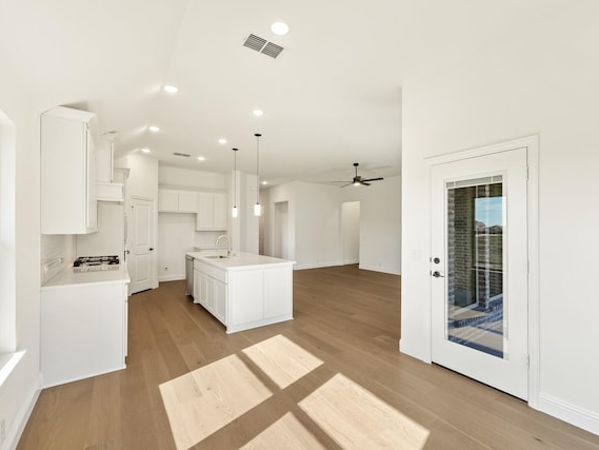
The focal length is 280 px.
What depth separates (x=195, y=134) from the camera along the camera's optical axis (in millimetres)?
4900

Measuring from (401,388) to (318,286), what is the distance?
4275 mm

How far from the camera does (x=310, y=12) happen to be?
2.11 metres

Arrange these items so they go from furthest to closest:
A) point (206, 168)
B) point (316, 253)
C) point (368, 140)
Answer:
point (316, 253) → point (206, 168) → point (368, 140)

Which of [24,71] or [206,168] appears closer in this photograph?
[24,71]

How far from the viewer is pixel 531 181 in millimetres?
2185

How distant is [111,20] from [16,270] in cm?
180

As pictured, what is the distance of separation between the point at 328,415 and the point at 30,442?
6.54 feet

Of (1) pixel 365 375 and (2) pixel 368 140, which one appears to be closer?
(1) pixel 365 375

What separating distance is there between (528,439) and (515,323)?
0.81 meters

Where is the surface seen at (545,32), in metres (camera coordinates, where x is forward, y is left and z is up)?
(2.09, -1.86, 1.46)

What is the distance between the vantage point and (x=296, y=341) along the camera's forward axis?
11.4 ft

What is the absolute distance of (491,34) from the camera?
2285 mm

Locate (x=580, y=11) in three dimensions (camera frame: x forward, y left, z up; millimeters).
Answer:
(1923, -1967, 1495)

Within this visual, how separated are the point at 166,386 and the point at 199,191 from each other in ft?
18.7

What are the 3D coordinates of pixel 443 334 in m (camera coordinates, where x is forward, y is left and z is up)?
(2.77, -1.43, -1.08)

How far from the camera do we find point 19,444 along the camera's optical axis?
191 cm

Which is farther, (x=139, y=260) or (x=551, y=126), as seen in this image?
(x=139, y=260)

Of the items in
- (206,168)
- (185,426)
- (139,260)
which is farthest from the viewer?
(206,168)

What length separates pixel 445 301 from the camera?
2.76m

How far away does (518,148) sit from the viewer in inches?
88.5

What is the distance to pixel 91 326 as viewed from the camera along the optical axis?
109 inches

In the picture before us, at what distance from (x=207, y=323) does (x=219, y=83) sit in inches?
126
